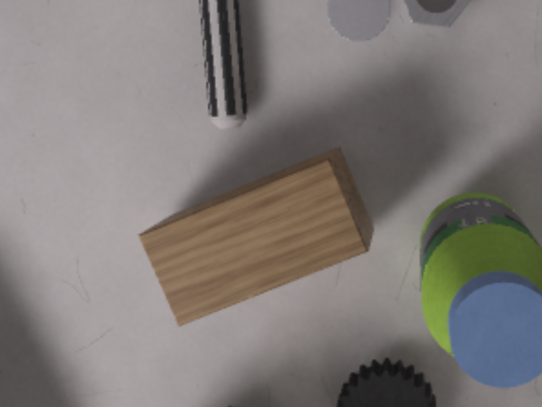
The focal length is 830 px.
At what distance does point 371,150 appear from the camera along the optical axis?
1.116 ft

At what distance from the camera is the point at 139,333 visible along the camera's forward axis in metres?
0.37

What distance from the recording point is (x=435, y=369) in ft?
1.15

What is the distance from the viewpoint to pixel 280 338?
0.36 meters

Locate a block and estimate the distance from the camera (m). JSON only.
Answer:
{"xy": [260, 236], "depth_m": 0.308}

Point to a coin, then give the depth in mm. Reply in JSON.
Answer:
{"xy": [358, 10], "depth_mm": 330}

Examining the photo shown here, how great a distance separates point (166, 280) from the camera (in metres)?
0.32

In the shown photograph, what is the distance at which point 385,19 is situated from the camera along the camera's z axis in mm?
329

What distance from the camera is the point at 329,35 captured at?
33.6cm

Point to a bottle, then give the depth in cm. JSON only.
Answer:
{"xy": [489, 291], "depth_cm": 22.3}
